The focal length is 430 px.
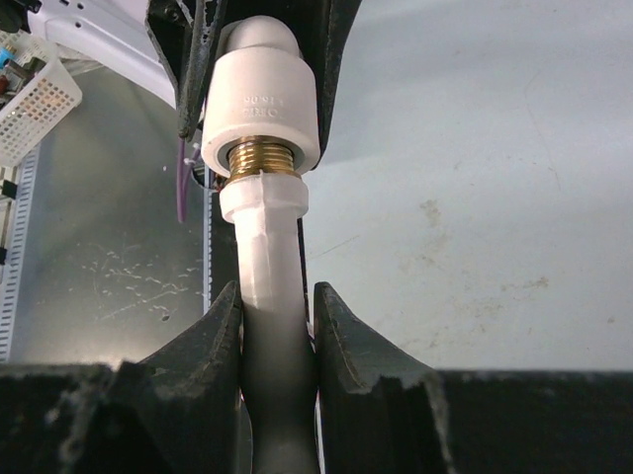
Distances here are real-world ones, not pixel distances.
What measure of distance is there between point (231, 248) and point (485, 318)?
0.328 metres

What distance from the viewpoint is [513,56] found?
1.897ft

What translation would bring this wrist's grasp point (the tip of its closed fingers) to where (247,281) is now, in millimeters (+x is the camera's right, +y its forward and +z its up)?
(-7, -29, 5)

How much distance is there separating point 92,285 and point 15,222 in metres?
0.223

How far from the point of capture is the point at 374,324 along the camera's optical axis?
51.5 cm

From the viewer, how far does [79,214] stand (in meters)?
0.669

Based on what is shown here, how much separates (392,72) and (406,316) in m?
0.344

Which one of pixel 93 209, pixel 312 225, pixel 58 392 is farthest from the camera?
pixel 93 209

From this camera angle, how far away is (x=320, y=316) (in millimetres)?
113

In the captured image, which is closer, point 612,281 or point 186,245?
point 612,281

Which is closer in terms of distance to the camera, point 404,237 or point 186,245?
point 404,237

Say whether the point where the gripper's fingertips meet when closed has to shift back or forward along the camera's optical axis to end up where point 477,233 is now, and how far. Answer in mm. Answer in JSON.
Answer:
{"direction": "forward", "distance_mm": 371}

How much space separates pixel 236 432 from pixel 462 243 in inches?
18.10

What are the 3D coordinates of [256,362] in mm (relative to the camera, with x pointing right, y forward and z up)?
(-16, 112, -34)

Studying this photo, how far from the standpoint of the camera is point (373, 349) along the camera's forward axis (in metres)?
0.087

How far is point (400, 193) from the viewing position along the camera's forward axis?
0.557 m

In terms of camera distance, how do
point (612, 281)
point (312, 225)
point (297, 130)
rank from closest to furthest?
1. point (297, 130)
2. point (612, 281)
3. point (312, 225)

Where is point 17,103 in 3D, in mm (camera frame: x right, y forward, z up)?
(-476, 637, 214)

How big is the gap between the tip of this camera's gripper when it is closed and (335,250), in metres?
0.407

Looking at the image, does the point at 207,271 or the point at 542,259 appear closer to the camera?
the point at 542,259

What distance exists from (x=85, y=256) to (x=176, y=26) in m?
0.570

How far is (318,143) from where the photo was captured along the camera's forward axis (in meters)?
0.149

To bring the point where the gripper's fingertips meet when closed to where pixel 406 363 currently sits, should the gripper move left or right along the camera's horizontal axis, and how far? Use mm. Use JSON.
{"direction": "right", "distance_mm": 29}

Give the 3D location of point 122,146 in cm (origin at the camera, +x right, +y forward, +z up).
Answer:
(-32.7, 69.1, 15.2)

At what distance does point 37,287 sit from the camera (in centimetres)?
64.3

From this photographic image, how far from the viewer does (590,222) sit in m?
0.496

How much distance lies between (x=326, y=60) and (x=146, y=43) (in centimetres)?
37.4
